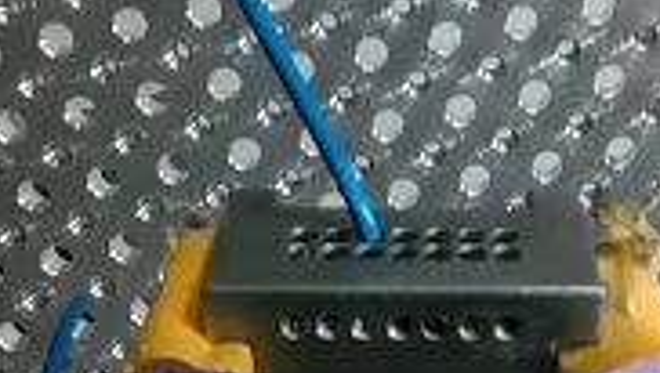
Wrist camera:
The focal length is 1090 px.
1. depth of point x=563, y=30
30.6 centimeters
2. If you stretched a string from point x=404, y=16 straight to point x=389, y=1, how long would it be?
0.6 centimeters
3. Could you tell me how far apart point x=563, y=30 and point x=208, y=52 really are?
10.1 centimeters
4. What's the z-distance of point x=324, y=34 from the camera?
31.2 centimeters
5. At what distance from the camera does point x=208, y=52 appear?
31.7 centimeters
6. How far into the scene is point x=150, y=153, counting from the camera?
32.7 centimeters
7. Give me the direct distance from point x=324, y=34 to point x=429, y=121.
3.9 centimeters
